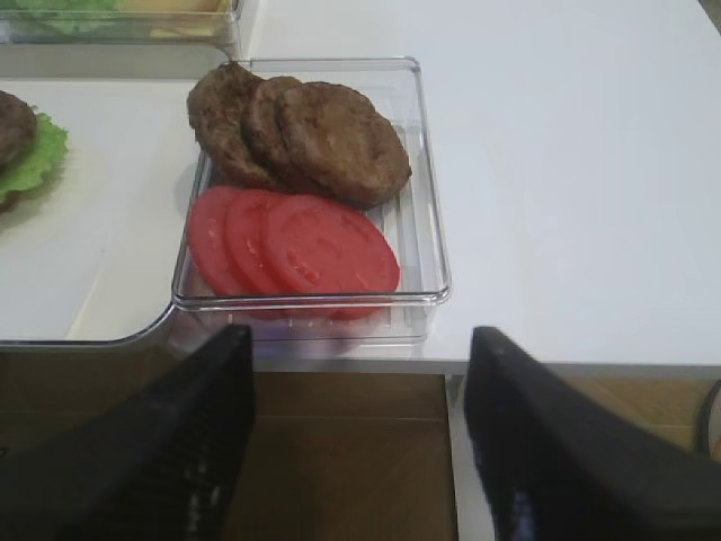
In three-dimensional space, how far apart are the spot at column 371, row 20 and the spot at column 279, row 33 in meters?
0.081 m
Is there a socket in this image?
No
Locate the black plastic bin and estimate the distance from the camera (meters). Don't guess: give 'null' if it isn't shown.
null
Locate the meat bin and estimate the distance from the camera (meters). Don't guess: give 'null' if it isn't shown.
column 434, row 225, 0.337 m
